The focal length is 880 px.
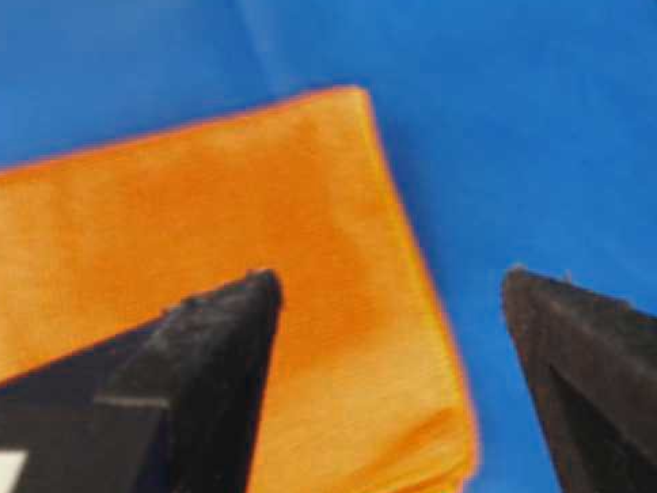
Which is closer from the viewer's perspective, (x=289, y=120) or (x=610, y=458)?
(x=610, y=458)

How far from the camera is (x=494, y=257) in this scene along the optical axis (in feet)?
1.037

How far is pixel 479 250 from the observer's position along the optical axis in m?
0.316

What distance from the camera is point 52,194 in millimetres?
304

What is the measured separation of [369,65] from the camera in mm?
336

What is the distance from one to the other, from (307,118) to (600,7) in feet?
0.432

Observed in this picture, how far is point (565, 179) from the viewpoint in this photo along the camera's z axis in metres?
0.328

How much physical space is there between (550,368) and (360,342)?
170mm

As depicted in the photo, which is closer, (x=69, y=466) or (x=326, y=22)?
(x=69, y=466)

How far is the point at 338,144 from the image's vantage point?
1.061 feet

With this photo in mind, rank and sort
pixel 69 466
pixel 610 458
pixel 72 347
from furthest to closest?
pixel 72 347
pixel 610 458
pixel 69 466

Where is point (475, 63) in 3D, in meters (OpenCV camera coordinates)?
(0.057, -0.071, 0.341)

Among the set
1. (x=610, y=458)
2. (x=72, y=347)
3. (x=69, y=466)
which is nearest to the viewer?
(x=69, y=466)

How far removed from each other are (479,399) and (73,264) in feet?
0.473

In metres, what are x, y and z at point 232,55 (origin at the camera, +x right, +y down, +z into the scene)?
(-0.036, -0.071, 0.332)

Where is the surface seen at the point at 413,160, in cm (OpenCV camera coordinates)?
(3.1, -3.2, 32.5)

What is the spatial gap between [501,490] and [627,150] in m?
0.139

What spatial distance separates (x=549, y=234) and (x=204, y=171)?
0.415ft

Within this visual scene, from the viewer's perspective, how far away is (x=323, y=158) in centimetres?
32.1

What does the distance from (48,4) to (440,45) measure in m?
0.148

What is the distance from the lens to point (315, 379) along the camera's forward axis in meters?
0.295

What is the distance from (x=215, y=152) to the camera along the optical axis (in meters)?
0.317

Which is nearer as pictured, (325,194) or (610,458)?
(610,458)
